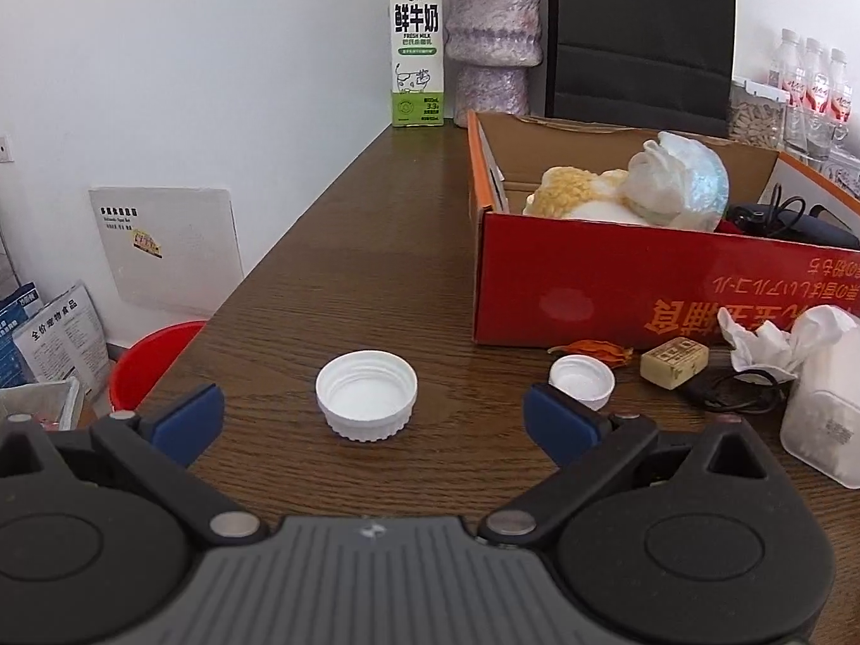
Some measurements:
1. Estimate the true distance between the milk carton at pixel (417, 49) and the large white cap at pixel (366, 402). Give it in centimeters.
53.7 centimeters
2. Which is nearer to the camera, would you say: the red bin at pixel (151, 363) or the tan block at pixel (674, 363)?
The tan block
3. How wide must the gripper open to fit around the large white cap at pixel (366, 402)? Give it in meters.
0.040 meters
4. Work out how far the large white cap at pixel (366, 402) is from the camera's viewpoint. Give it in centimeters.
18.2 centimeters
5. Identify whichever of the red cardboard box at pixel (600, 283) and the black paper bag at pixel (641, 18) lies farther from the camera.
The black paper bag
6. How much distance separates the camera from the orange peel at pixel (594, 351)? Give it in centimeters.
20.4 centimeters
